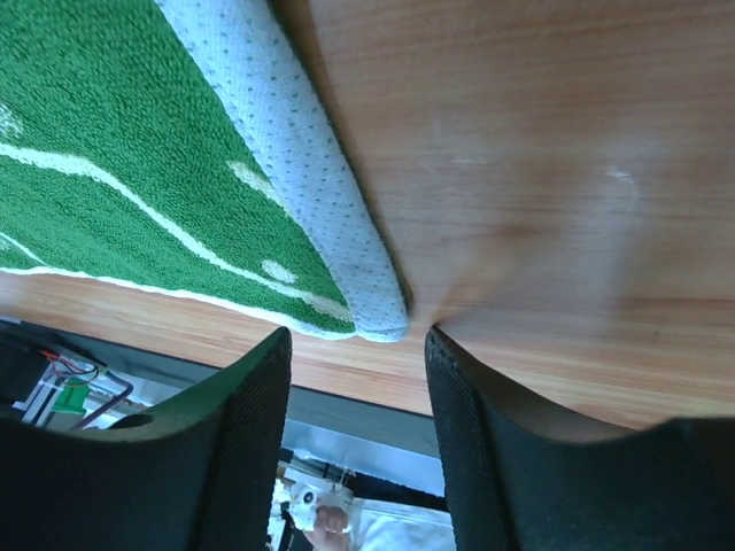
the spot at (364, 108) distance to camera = 7 centimetres.
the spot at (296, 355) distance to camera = 23 centimetres.
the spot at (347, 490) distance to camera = 103 centimetres.
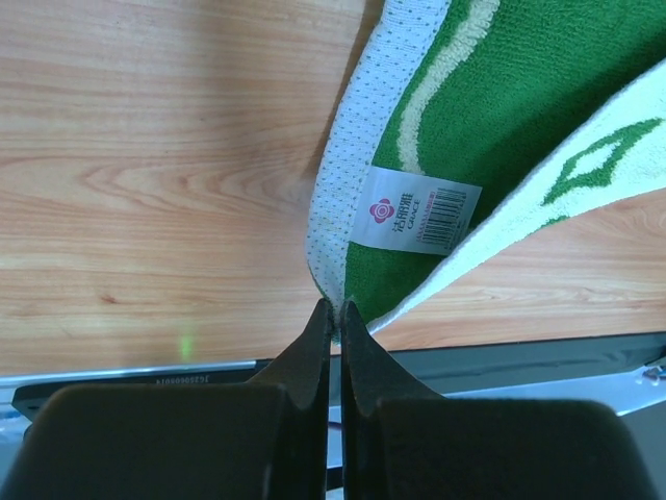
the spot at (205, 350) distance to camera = 26 centimetres.
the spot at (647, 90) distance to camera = 13 centimetres.
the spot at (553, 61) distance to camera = 12 centimetres.
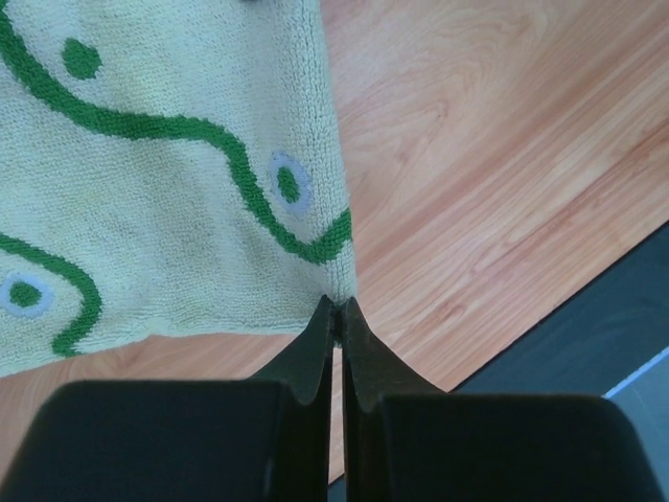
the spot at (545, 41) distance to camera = 18 centimetres.
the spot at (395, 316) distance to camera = 23 centimetres.
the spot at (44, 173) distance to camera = 14 centimetres.
